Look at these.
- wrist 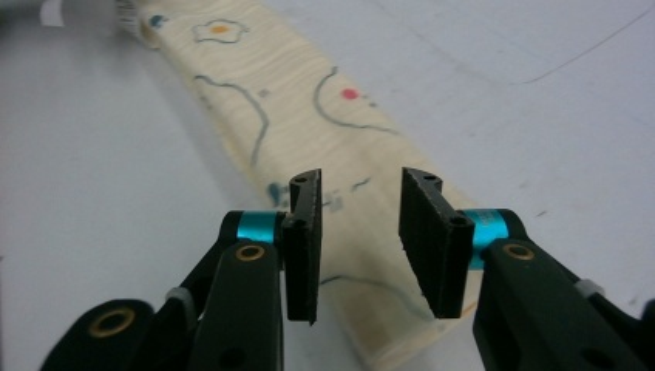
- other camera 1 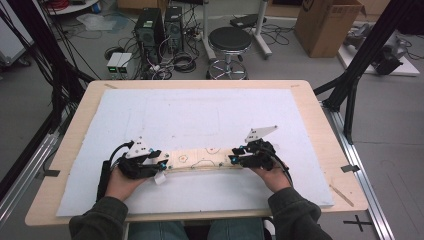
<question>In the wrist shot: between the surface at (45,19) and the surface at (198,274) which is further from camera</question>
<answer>surface at (45,19)</answer>
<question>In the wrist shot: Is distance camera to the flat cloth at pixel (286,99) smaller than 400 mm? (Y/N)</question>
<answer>Y</answer>
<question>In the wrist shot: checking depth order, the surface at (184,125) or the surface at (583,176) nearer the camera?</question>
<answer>surface at (583,176)</answer>
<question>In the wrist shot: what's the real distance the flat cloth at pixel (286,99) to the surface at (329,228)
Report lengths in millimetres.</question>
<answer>79</answer>
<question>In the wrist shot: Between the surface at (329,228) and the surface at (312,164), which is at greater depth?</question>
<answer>surface at (312,164)</answer>
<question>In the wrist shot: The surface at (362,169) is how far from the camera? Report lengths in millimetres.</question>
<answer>144</answer>
